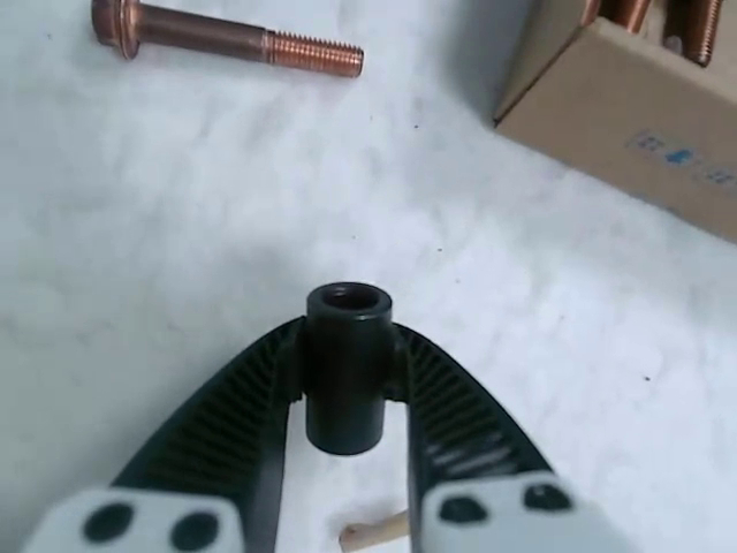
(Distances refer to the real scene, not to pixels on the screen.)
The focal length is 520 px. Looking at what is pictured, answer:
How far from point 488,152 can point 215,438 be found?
117mm

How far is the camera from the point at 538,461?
85 millimetres

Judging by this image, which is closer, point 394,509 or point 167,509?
point 167,509

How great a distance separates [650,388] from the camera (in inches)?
6.25

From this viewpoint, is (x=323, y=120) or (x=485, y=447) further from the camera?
(x=323, y=120)

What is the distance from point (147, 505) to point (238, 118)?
111 mm

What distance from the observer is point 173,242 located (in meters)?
0.14

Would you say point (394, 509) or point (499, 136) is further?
point (499, 136)

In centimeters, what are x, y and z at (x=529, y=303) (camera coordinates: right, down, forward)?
(4.5, 0.8, 15.7)

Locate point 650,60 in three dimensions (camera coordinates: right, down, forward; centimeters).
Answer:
(6.0, -4.8, 11.6)

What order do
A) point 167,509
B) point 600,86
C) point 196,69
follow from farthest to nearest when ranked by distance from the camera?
point 196,69 → point 600,86 → point 167,509

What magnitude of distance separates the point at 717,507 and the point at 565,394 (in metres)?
0.06

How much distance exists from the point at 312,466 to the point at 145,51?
0.13m

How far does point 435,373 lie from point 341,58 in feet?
0.32

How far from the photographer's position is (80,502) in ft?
0.24

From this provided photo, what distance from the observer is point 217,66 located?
0.15 meters

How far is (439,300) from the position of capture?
15.3 cm

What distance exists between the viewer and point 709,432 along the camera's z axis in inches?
6.26

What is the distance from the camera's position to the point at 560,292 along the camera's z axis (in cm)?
16.0

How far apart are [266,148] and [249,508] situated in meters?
0.10

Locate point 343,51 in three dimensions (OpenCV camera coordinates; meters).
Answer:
(-0.011, -0.066, 0.152)

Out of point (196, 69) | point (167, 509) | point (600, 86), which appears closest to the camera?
point (167, 509)

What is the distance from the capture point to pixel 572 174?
0.547 ft
